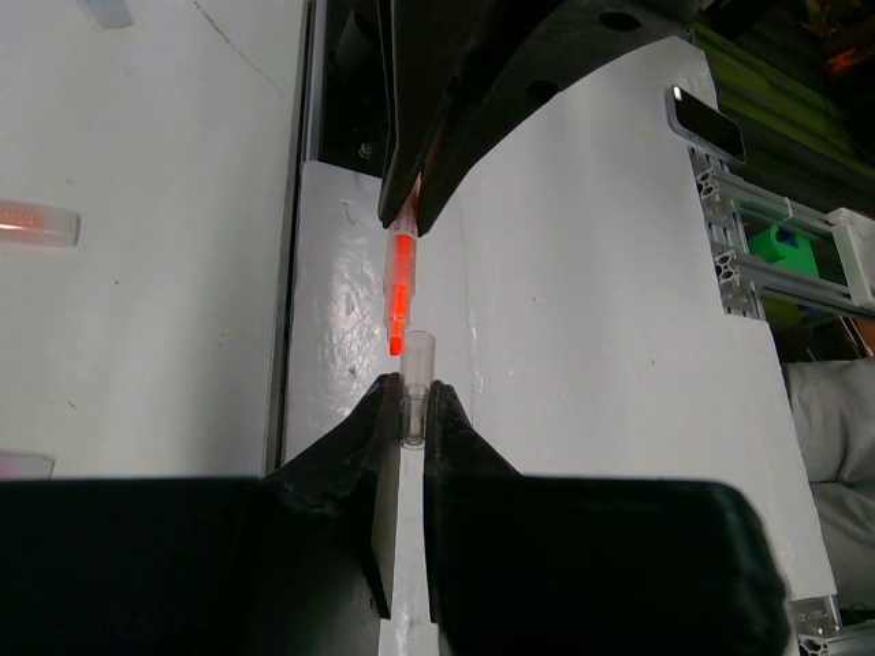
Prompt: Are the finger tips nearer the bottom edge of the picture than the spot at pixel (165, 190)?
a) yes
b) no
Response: a)

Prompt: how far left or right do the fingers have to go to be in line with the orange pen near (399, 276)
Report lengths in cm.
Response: Left: 0.6 centimetres

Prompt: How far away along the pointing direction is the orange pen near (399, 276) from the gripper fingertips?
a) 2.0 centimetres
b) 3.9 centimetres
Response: b)

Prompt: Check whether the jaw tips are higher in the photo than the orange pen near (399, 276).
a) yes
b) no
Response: b)

